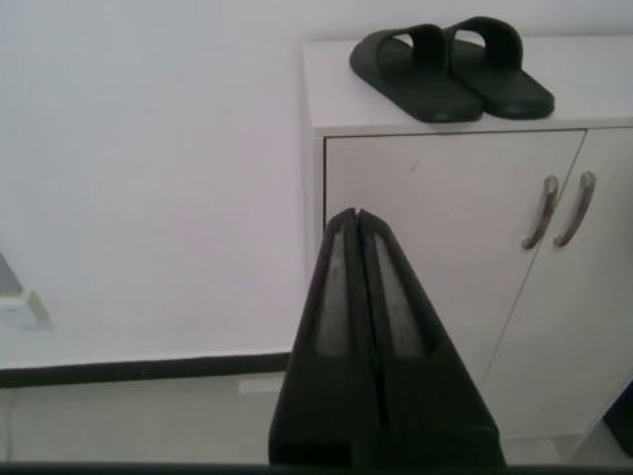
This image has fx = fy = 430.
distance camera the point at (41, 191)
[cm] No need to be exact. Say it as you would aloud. sixty-four centimetres
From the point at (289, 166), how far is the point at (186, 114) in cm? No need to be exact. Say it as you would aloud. sixteen centimetres
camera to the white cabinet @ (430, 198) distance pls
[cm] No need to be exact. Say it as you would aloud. thirty-nine centimetres
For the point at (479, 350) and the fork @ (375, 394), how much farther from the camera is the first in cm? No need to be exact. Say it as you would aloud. can't see any fork
